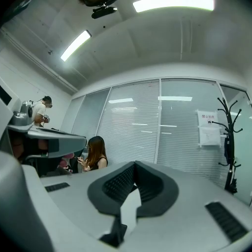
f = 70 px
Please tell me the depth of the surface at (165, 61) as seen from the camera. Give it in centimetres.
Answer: Around 112.9 centimetres.
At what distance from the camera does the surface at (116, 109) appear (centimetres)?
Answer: 129.8 centimetres, roughly.
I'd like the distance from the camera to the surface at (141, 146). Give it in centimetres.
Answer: Around 92.1 centimetres.
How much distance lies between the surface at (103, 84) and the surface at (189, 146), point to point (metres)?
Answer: The distance is about 2.200 metres.
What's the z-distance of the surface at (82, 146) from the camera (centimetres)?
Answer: Somewhere near 13.2 centimetres.
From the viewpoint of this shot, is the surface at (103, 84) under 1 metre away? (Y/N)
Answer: N.
